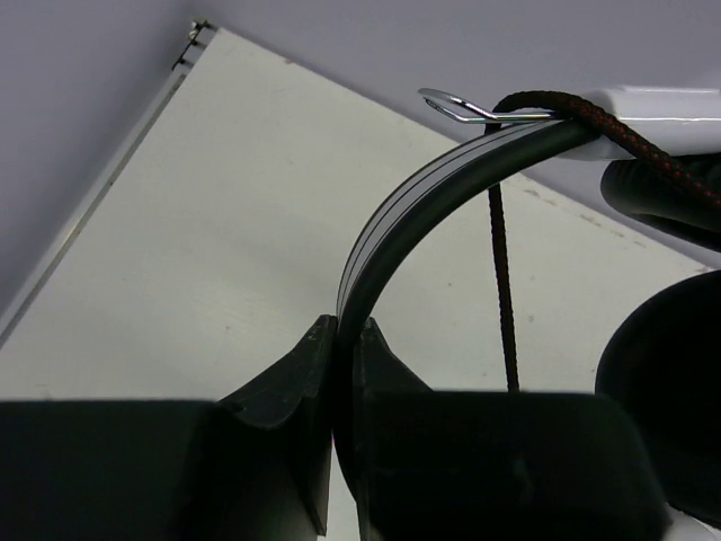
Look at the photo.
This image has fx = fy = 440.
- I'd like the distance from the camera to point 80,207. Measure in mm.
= 461
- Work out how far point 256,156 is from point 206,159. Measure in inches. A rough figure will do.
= 2
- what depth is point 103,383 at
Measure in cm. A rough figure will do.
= 41
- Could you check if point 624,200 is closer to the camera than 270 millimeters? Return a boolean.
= true
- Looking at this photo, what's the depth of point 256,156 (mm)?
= 487
